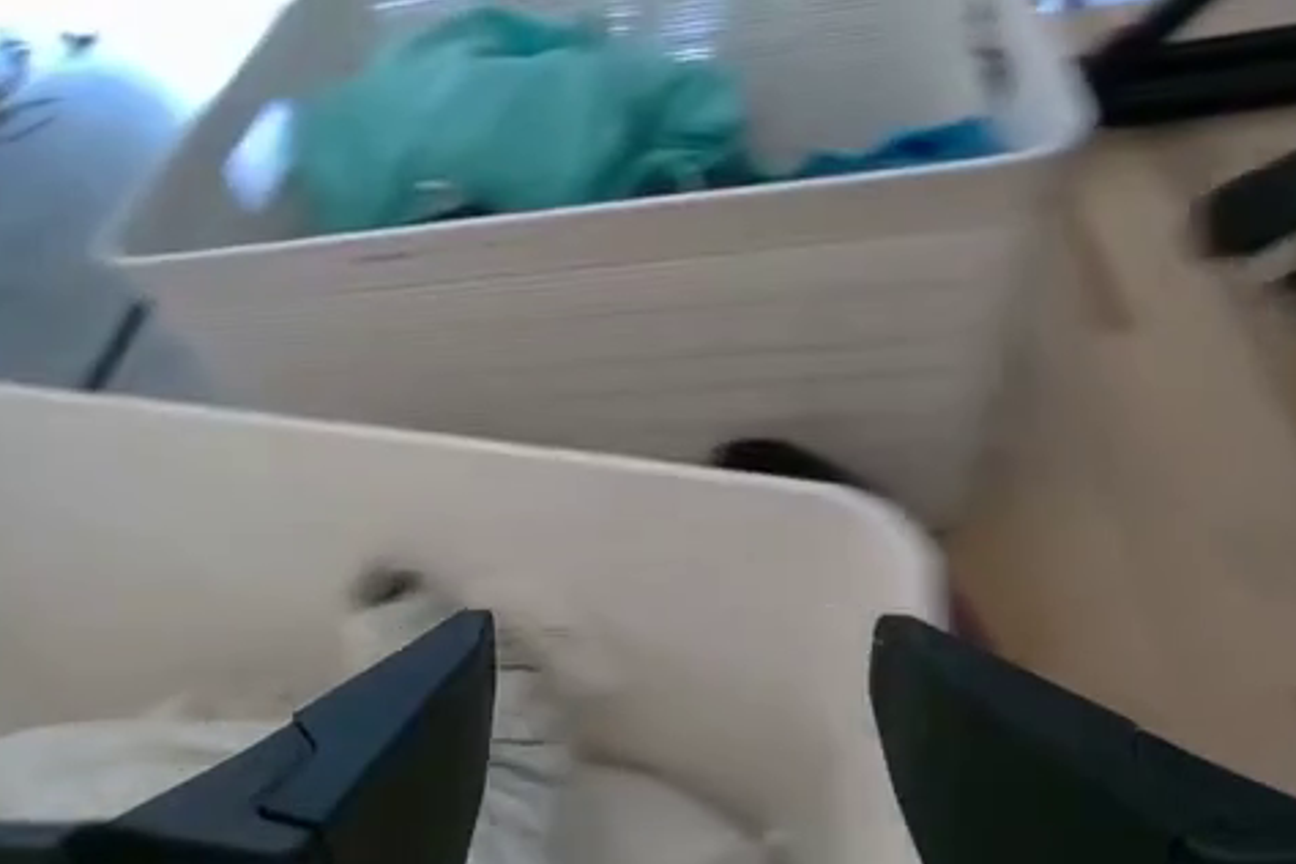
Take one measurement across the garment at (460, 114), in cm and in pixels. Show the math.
Actual size ≈ 23.8 cm
Edge pixels: (290, 134), (730, 83)
Size in pixels = √((730 - 290)² + (134 - 83)²) = 443 px
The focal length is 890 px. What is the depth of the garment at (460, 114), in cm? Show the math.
Depth = focal length · actual size / size in pixels = 890 · 23.8 / 443 = 47.8 cm
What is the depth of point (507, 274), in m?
0.33
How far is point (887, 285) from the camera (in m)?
0.32
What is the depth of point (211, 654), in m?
0.33
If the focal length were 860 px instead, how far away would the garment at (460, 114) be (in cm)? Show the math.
Depth = focal length · actual size / size in pixels = 860 · 23.8 / 443 = 46.2 cm
